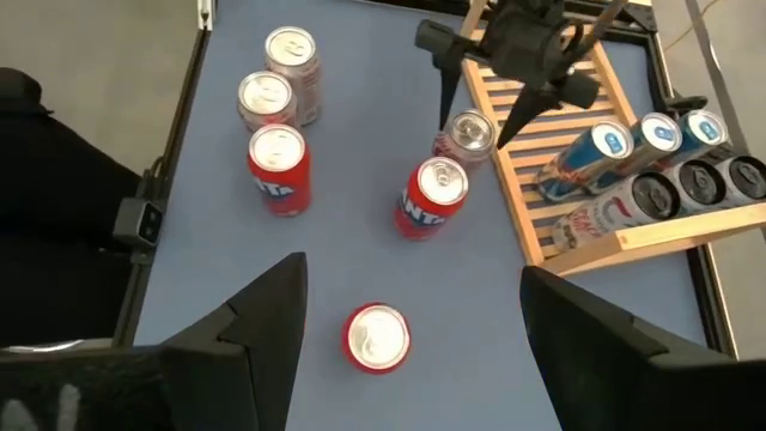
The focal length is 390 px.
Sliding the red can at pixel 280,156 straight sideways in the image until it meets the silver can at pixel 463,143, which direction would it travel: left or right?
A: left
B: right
B: right

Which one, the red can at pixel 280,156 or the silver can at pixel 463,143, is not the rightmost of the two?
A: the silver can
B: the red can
B: the red can

